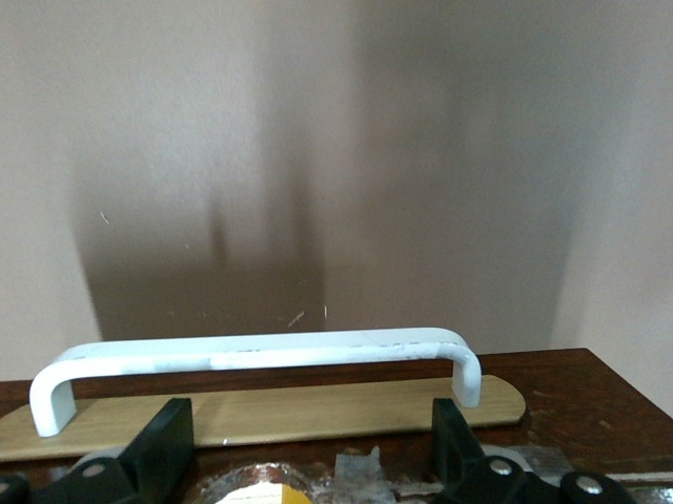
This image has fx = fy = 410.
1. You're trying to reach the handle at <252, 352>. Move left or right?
left
